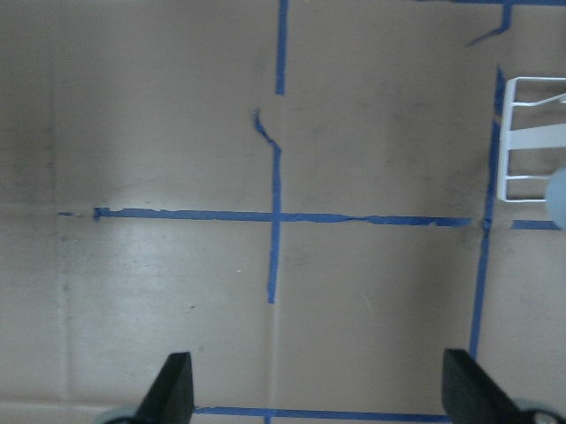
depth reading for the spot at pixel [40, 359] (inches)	19.3
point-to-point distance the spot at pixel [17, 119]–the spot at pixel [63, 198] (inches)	3.9
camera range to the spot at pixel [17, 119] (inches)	17.9
